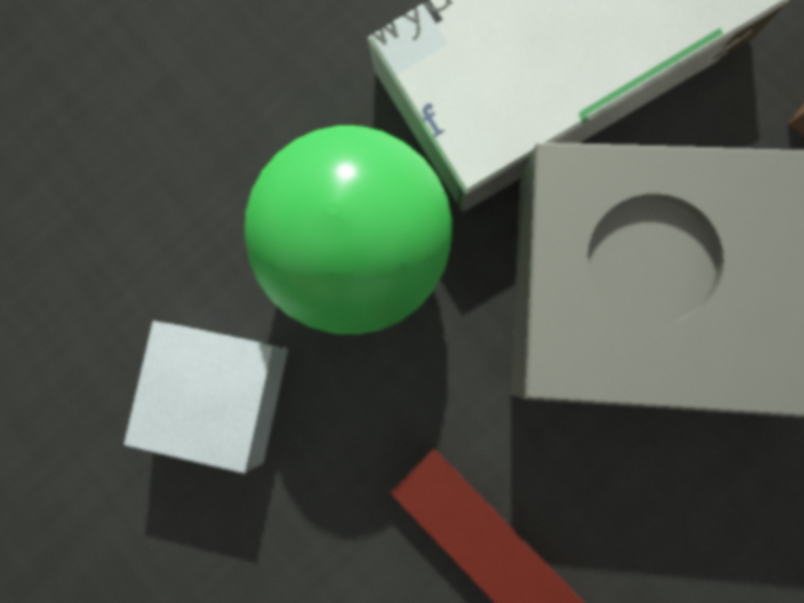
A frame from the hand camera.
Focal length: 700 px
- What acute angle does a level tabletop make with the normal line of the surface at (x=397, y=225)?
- 55 deg.
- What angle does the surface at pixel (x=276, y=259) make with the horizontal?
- 43 deg.
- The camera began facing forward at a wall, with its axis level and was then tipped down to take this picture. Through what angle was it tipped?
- 84 deg.
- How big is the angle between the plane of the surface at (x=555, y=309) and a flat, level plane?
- 0 deg.
